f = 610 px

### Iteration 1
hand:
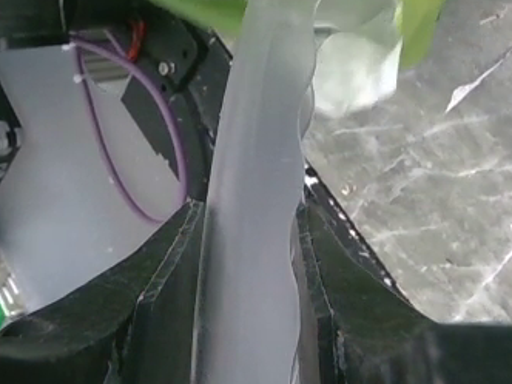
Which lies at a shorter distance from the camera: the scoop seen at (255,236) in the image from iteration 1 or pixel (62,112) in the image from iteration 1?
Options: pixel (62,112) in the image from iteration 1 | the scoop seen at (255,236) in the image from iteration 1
the scoop seen at (255,236) in the image from iteration 1

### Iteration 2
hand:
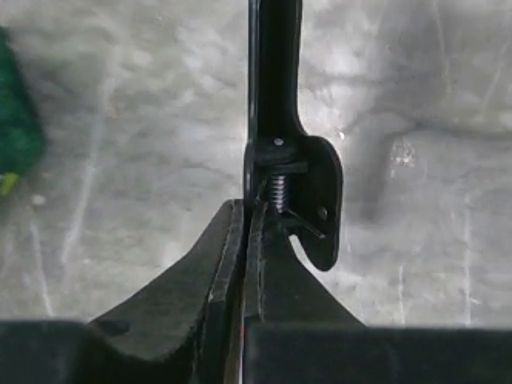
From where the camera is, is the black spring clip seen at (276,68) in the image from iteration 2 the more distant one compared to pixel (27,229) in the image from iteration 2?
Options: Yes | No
No
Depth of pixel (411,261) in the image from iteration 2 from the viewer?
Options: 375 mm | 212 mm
212 mm
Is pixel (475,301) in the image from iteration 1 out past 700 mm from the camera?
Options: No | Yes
No
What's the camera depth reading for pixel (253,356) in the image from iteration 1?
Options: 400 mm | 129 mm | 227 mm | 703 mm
129 mm
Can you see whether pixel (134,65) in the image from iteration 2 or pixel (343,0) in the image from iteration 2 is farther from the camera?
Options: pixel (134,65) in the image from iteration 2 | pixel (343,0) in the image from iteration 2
pixel (134,65) in the image from iteration 2
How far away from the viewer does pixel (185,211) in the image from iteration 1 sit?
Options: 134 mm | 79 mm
134 mm
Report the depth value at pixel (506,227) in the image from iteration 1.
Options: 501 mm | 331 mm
331 mm
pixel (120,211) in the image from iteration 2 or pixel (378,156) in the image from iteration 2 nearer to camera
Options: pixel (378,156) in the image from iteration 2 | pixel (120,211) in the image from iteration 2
pixel (378,156) in the image from iteration 2
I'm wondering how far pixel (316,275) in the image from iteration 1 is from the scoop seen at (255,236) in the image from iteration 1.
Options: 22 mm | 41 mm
41 mm
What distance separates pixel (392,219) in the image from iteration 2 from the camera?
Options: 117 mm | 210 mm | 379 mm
210 mm
